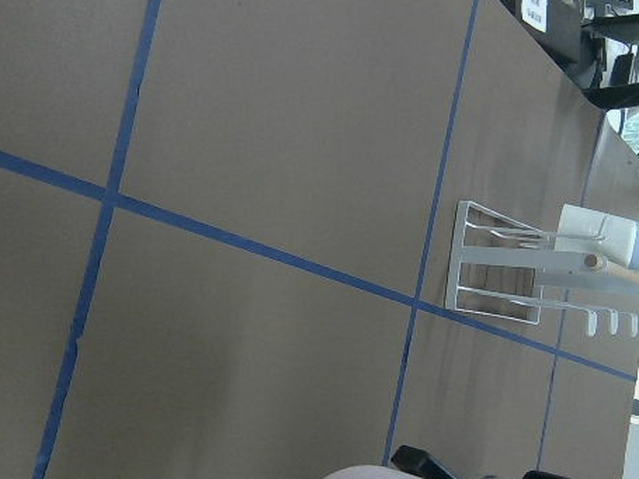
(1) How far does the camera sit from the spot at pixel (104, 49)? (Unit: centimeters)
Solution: 45.6 centimeters.
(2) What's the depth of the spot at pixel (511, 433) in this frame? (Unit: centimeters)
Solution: 92.4 centimeters.
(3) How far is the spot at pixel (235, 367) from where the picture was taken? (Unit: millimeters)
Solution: 549 millimeters.
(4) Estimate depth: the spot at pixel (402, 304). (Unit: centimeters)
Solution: 72.2 centimeters.
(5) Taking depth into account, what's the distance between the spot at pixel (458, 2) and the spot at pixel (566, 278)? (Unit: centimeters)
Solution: 39.6 centimeters.
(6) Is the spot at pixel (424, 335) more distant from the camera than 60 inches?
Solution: No.
